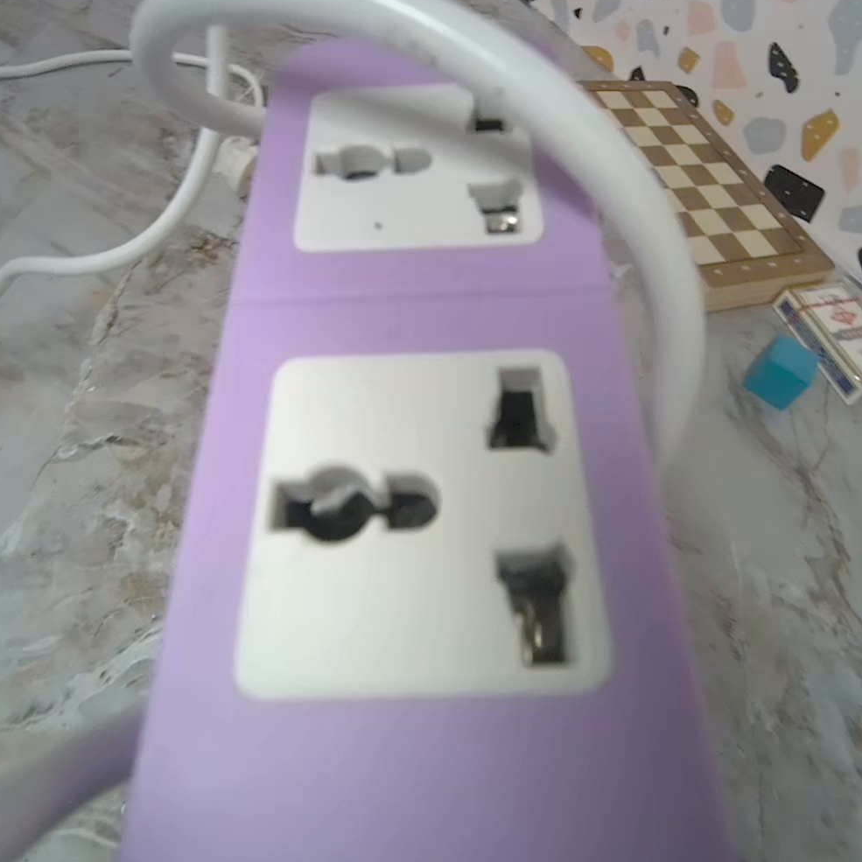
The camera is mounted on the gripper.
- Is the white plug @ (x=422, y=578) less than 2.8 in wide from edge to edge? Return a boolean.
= true
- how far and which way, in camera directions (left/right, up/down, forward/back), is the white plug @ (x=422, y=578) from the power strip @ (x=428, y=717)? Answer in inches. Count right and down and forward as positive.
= (+0.0, -0.4, +0.2)
